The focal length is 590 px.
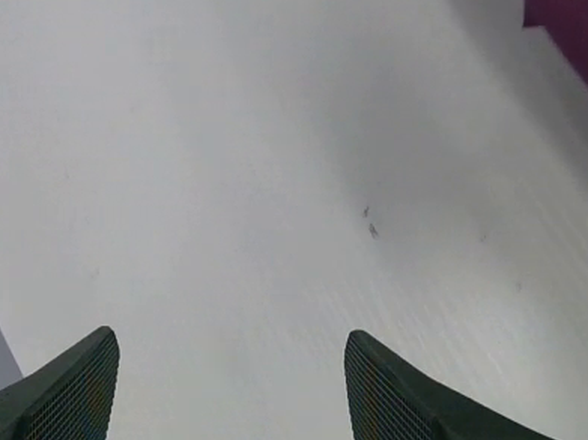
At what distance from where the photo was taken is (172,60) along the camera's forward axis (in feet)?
0.939

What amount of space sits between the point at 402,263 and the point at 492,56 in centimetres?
8.6

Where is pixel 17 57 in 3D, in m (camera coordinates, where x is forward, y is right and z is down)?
(0.337, -0.164, -0.096)

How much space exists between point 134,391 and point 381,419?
0.267 metres

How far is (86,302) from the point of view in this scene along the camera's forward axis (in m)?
0.349

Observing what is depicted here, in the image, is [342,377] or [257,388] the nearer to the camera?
[342,377]

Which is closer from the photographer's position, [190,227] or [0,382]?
[190,227]

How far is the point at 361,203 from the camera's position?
25.4cm

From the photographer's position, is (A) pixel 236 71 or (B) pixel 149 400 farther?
(B) pixel 149 400

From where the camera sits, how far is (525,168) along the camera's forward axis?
0.222m

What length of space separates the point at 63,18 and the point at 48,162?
3.26 inches

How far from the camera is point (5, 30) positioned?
338 mm

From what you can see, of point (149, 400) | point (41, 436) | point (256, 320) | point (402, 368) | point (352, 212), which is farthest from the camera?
point (149, 400)

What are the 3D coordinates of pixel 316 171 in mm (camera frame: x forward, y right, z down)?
(261, 9, -21)

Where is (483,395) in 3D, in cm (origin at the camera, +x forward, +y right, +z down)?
(24.3, 7.7, 7.2)

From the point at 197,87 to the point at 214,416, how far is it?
0.175 m

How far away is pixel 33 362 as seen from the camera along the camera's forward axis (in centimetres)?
38.9

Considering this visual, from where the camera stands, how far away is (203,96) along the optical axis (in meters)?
0.282

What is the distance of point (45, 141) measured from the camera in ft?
1.114

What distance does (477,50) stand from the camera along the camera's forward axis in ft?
0.729

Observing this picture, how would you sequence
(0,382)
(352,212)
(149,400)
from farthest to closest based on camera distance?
(0,382) > (149,400) > (352,212)

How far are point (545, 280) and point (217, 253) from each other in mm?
149

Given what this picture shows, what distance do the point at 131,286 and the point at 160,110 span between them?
10.2 centimetres
